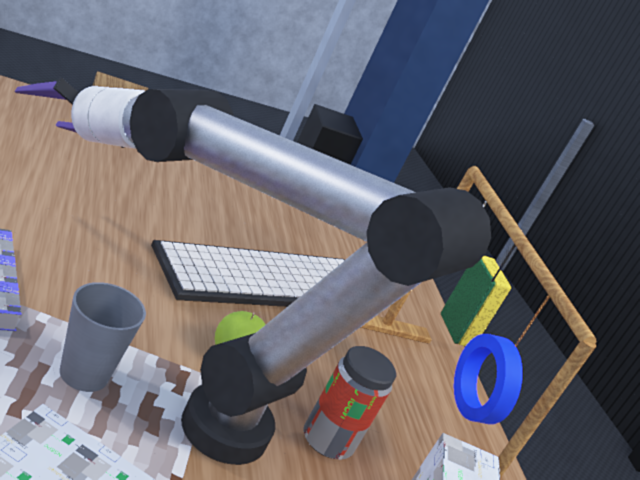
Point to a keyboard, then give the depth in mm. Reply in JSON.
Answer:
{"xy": [239, 273], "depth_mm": 1301}

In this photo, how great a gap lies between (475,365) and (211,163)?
16.92 inches

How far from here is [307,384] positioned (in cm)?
116.9

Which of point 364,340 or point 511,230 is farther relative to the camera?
point 364,340

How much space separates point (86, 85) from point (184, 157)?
10.101 feet

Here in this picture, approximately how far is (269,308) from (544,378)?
91.66 inches

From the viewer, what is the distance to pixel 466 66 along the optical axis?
4.693 metres

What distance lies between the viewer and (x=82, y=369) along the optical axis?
37.88 inches

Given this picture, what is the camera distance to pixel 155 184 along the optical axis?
146.0 cm

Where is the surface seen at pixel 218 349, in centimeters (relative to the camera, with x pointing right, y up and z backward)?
(-11.2, -12.1, -94.5)

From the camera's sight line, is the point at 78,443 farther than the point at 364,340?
No

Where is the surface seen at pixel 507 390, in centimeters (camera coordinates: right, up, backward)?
(22.1, -17.7, -100.7)

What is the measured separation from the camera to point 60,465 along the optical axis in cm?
88.1

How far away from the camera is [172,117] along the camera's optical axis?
948 mm

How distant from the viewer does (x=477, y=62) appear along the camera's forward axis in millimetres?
4605

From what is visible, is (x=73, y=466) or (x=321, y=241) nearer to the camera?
(x=73, y=466)

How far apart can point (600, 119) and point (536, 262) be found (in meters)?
2.860

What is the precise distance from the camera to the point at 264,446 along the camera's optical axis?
3.256ft
